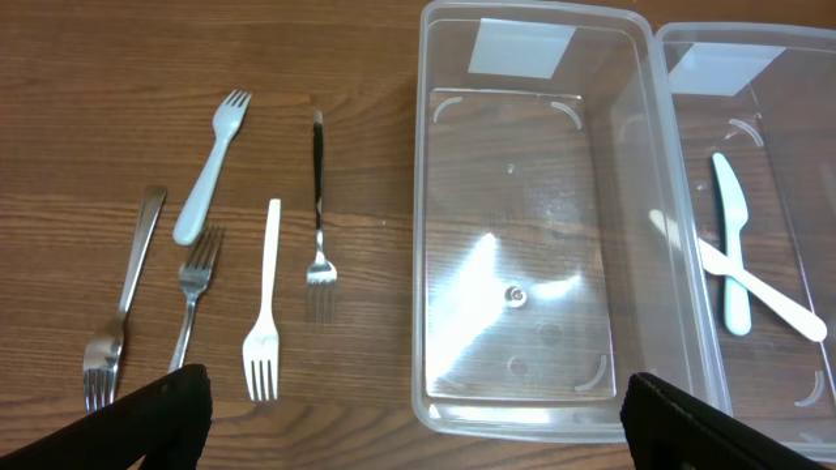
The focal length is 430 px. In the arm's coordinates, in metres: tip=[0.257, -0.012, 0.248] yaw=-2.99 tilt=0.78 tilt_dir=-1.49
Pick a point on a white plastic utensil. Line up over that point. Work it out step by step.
White plastic utensil: at (230, 111)
Going straight down, the gripper lands at: (397, 378)
Error right in the picture ≈ -0.161 m
Error up in the picture ≈ 0.236 m
Picture right, in the arm's axes = (cos(yaw), sin(yaw)) = (cos(-2.99), sin(-2.99)) = (-0.989, -0.151)
Picture up, in the arm's axes = (-sin(yaw), cos(yaw)) = (0.151, -0.989)
Move = error right × picture right + error up × picture up = -0.161 × (-0.989, -0.151) + 0.236 × (0.151, -0.989) = (0.195, -0.209) m
Target = tip + move = (0.257, -0.012) + (0.195, -0.209) = (0.452, -0.221) m
Length of the move = √(0.195² + (-0.209)²) = 0.286 m
Lined up before the move (within 0.02 m)? 0.286 ≥ 0.02, so no
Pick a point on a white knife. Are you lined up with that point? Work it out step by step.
White knife: at (736, 213)
Going straight down, the gripper lands at: (397, 378)
Error right in the picture ≈ 0.309 m
Error up in the picture ≈ 0.146 m
Picture right, in the arm's axes = (cos(yaw), sin(yaw)) = (cos(-2.99), sin(-2.99)) = (-0.989, -0.151)
Picture up, in the arm's axes = (-sin(yaw), cos(yaw)) = (0.151, -0.989)
Move = error right × picture right + error up × picture up = 0.309 × (-0.989, -0.151) + 0.146 × (0.151, -0.989) = (-0.284, -0.191) m
Target = tip + move = (0.257, -0.012) + (-0.284, -0.191) = (-0.027, -0.203) m
Length of the move = √((-0.284)² + (-0.191)²) = 0.342 m
Lined up (within 0.02 m)? 0.342 ≥ 0.02, so no
